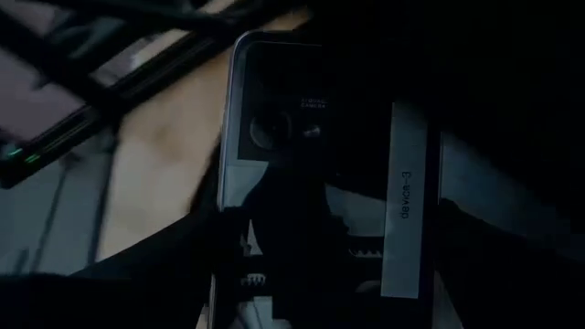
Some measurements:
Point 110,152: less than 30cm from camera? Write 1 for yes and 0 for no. 0
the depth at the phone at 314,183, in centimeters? 9.6cm
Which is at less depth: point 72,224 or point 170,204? point 170,204
